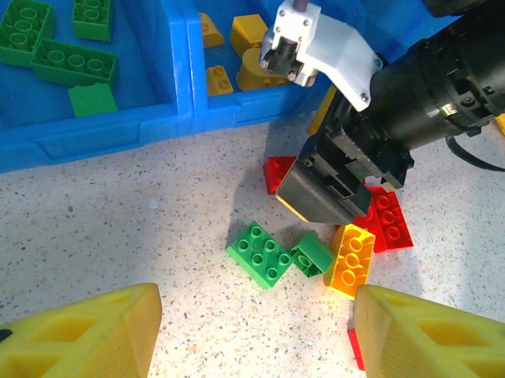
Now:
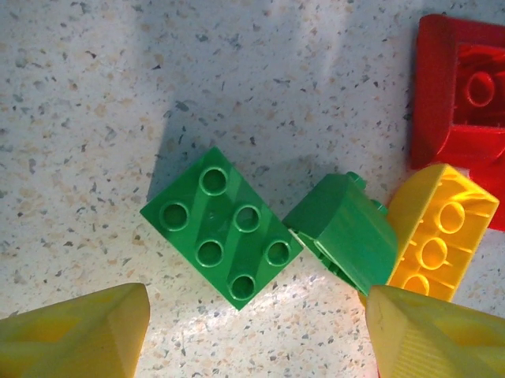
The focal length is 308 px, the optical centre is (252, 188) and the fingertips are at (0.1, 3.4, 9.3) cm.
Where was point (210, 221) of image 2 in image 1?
[256, 247]
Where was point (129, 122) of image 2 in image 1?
[217, 218]
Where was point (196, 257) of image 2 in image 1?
[253, 260]
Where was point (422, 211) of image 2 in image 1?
[341, 242]
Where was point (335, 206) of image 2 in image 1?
[307, 240]
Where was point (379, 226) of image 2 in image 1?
[327, 250]
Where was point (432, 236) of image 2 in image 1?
[349, 253]
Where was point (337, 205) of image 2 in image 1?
[308, 240]
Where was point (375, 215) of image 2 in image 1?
[324, 246]
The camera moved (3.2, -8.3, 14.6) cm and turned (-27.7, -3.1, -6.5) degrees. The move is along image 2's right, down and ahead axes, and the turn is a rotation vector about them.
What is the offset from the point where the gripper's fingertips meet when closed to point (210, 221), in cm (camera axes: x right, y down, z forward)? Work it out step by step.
Same point in image 1: (256, 247)
Lens distortion: small
Corrected for the turn = (256, 247) rotated by (27.7, 3.1, 6.5) degrees = (275, 96)
Shift in y = 96 - 221 = -125 px
Pixels from centre = 96 - 188 = -92 px
Depth = (focal length * move down - pixels from centre * move ahead) / shift = (308 * (-8.3) - (-92) * 14.6) / (-125) = (-2556.4 - (-1343.2)) / (-125) = -1213.2 / (-125) = 9.7 cm
Right of the camera = (x - centre x) * depth / focal length = (210 - 252) * 9.7 / 308 = -1.3 cm
Down from the camera = (y - centre y) * depth / focal length = (221 - 188) * 9.7 / 308 = 1.0 cm
Offset = (right, down, depth) - fingertips = (-1.3, 1.0, 9.7) - (0.1, 3.4, 9.3) = (-1.4, -2.4, 0.4) cm
Between the fingers? no
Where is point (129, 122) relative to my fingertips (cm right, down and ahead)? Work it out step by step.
Same point in image 1: (217, 218)
Lens distortion: small
Corrected for the turn = (217, 218) rotated by (27.7, 3.1, 6.5) degrees = (238, 60)
Shift in x = 238 - 129 = 109 px
Pixels from centre = 238 - 252 = -14 px
Depth = (focal length * move right - pixels from centre * move ahead) / shift = (308 * 3.2 - (-14) * 14.6) / 109 = (985.6 - (-204.4)) / 109 = 1190 / 109 = 10.9 cm
Right of the camera = (x - centre x) * depth / focal length = (129 - 252) * 10.9 / 308 = -4.4 cm
Down from the camera = (y - centre y) * depth / focal length = (122 - 188) * 10.9 / 308 = -2.3 cm
Offset = (right, down, depth) - fingertips = (-4.4, -2.3, 10.9) - (0.1, 3.4, 9.3) = (-4.5, -5.7, 1.6) cm
Between the fingers? no
